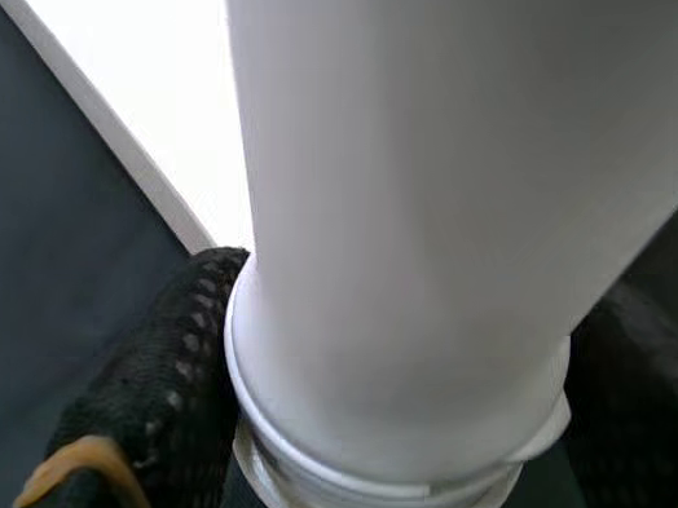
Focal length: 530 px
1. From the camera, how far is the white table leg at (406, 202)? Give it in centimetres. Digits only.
4.8
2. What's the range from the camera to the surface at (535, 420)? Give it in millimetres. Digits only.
62
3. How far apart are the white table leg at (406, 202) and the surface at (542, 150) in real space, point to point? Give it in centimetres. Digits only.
1.3
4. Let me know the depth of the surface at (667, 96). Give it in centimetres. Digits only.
4.7
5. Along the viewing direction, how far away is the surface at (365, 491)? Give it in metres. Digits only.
0.064
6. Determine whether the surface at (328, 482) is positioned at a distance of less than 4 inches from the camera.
yes
